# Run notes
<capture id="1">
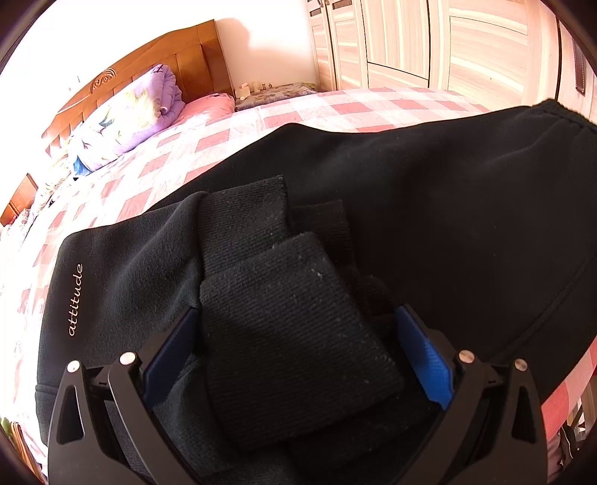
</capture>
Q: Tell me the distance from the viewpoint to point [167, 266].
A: about 11.9 centimeters
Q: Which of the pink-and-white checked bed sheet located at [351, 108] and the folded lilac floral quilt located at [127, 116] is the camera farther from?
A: the folded lilac floral quilt
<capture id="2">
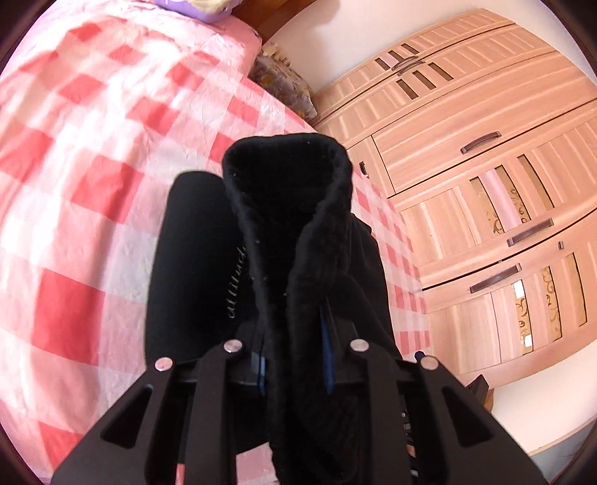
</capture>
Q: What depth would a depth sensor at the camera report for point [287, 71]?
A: about 120.7 centimeters
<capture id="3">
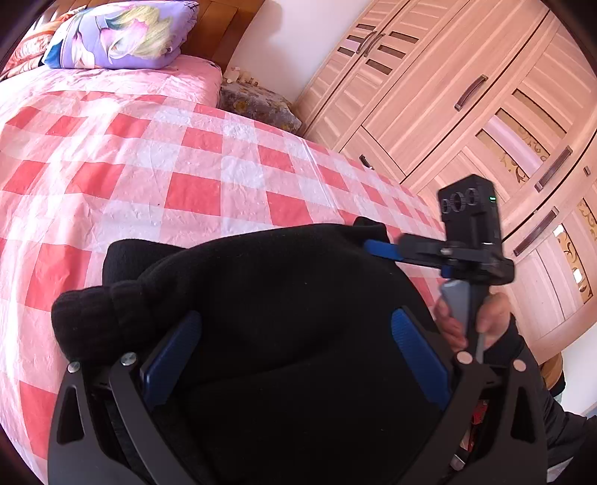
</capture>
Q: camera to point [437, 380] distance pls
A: about 6.0 centimeters
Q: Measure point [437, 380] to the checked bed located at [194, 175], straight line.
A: about 26.6 centimeters
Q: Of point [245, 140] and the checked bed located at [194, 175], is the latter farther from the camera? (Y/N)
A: N
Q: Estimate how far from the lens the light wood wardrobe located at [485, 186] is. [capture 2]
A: about 60.4 centimeters
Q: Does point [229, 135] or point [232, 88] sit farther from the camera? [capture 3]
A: point [232, 88]
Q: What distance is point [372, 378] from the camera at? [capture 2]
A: about 6.0 centimeters
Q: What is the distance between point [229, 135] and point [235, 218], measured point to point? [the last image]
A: about 16.8 centimeters
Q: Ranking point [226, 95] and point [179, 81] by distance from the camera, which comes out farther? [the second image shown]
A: point [226, 95]
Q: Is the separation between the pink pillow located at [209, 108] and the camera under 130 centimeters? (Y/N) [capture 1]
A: Y
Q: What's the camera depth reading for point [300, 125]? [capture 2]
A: about 44.8 centimeters
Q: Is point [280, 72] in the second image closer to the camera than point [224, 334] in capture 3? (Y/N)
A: N
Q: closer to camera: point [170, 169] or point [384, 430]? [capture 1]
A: point [384, 430]
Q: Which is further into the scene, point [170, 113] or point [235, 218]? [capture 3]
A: point [170, 113]
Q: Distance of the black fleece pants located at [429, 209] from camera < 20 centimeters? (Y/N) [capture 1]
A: Y
